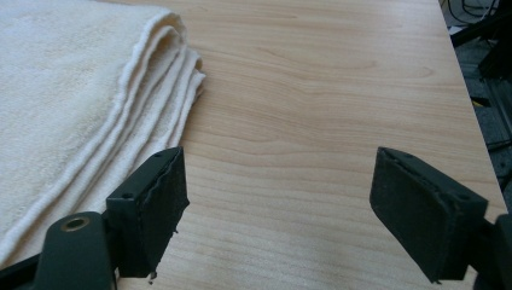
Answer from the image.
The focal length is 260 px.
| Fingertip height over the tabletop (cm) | 3.8 |
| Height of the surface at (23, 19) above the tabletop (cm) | 5.2 |
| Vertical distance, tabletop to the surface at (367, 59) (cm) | 0.0 |
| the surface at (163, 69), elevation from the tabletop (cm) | 3.2 |
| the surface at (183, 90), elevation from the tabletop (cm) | 1.9 |
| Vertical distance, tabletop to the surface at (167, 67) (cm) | 3.1 |
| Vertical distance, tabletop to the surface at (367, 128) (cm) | 0.0 |
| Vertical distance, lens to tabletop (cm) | 13.3 |
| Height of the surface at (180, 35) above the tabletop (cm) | 3.9 |
